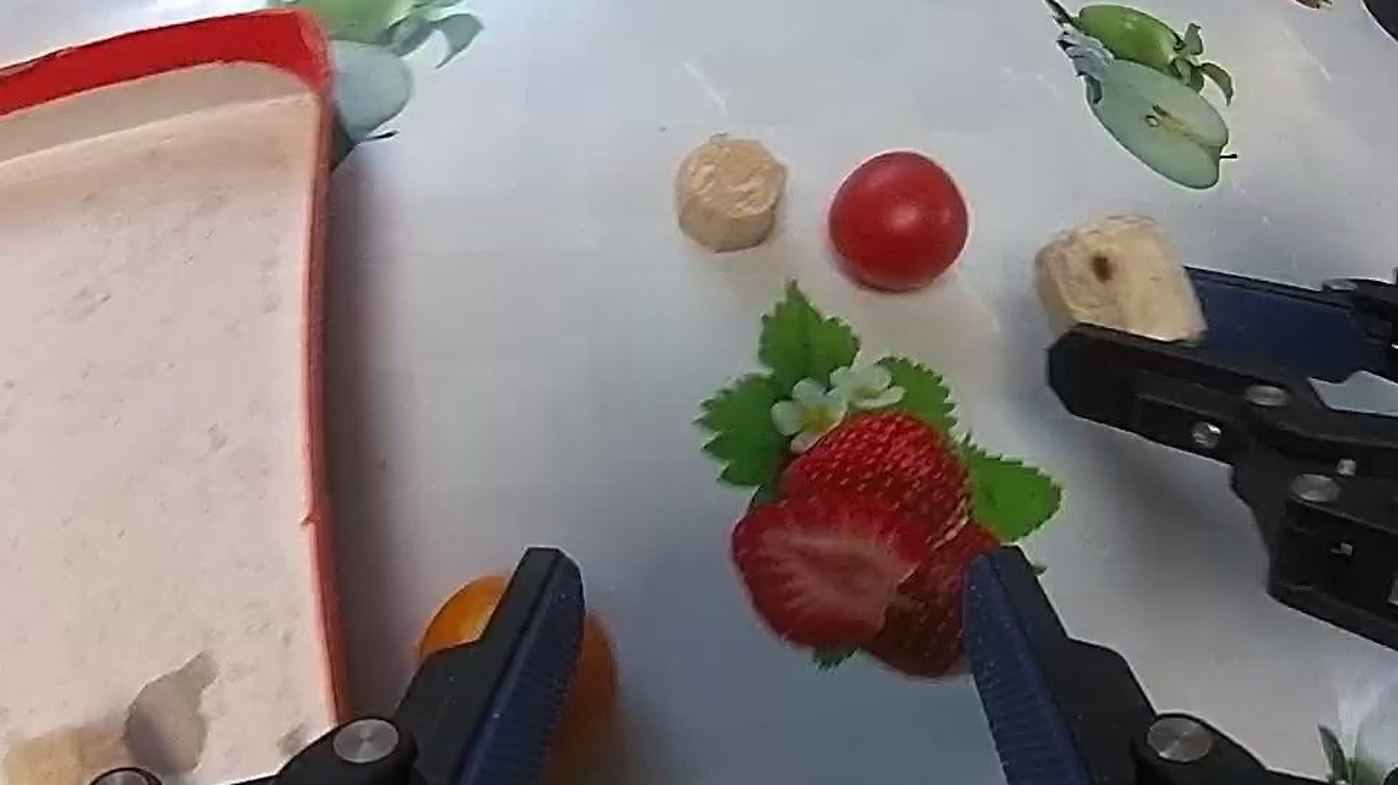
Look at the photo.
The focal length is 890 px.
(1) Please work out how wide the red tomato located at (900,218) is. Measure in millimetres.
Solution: 33 mm
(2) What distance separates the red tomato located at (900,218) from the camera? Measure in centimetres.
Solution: 20.0 cm
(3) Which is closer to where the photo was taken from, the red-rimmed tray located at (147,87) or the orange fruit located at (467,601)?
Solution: the orange fruit
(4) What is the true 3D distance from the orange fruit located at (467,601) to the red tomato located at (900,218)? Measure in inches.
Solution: 4.9 in
